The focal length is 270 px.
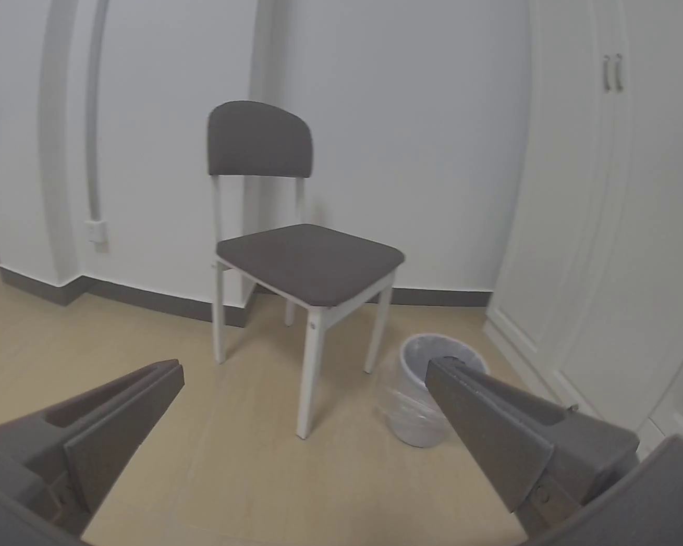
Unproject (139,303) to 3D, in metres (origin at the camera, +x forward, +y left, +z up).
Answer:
(0.952, 0.836, -0.159)

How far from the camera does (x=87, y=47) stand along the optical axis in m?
0.49

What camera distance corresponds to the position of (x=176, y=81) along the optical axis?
629 millimetres

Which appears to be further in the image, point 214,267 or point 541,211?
point 541,211

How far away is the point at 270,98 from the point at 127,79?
1.845 feet

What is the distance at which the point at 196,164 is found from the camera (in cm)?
75.5

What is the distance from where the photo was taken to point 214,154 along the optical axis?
0.55 meters

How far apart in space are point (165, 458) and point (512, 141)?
1.70m

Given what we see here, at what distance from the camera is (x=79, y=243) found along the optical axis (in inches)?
32.45

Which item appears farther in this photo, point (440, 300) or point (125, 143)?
point (440, 300)

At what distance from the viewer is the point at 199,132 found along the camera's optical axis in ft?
2.34

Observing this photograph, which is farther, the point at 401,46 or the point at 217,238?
the point at 401,46

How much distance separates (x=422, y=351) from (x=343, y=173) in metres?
0.75

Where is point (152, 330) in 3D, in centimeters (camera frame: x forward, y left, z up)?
(87.4, 70.3, -24.1)

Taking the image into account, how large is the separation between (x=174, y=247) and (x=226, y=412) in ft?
1.96

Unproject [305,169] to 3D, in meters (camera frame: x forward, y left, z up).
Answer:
(0.819, 0.111, 0.332)

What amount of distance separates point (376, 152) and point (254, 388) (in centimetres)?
98.6

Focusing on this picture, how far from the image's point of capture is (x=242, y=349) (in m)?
0.91

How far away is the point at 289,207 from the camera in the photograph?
111.9 cm

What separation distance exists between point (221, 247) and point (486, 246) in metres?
1.22

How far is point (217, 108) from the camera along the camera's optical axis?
527 millimetres
